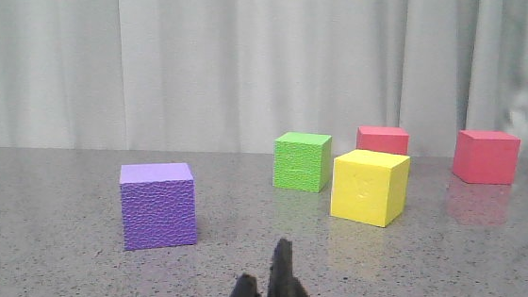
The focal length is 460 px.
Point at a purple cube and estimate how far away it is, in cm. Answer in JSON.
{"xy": [157, 191], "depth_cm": 38.6}
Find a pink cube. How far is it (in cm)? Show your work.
Position in the image: (387, 140)
Endpoints: (358, 136), (407, 142)
Span in the image = sqrt((407 - 358)**2 + (142 - 136)**2) = 49 px
Actual span ~ 6.5 cm
Distance from the camera = focal length * actual span / span in the image = 460 * 6.5 / 49 = 61.0 cm
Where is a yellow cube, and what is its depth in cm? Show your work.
Position in the image: (370, 178)
Endpoints: (333, 183), (406, 192)
Span in the image = sqrt((406 - 333)**2 + (192 - 183)**2) = 74 px
Actual span ~ 8.0 cm
Distance from the camera = focal length * actual span / span in the image = 460 * 8.0 / 74 = 49.7 cm
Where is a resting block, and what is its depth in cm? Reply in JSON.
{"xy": [303, 155], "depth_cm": 55.8}
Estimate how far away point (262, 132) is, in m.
0.754
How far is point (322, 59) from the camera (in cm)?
72.0
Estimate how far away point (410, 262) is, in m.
0.387
